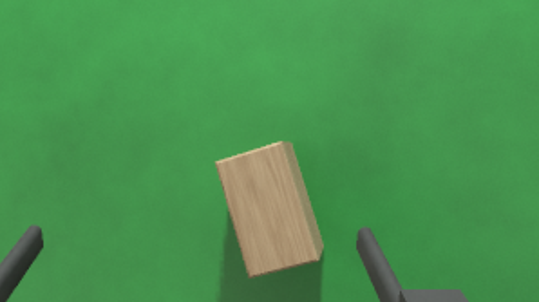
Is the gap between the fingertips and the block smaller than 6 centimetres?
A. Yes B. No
B
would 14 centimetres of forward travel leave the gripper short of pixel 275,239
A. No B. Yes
A
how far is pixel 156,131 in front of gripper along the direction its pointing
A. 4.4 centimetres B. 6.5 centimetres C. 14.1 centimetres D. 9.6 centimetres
C
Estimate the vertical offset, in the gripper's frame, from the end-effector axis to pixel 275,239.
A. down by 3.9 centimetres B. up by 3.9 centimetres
A
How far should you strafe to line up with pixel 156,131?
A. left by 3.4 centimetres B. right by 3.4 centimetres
A
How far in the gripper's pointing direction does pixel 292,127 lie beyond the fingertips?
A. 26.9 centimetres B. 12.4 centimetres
B
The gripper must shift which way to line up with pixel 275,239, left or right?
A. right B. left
A
